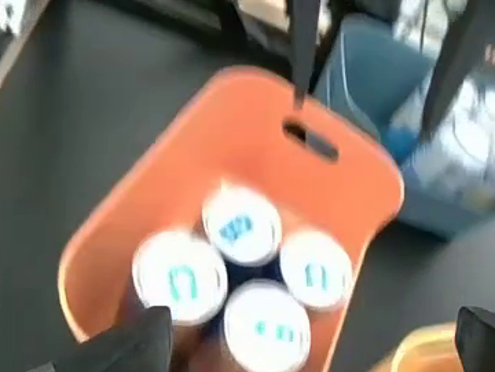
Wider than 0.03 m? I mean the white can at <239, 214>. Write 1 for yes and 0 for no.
1
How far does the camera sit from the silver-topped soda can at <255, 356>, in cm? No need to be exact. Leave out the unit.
24
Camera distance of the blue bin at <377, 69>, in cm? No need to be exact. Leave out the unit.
54
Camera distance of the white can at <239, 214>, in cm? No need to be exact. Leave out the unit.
28
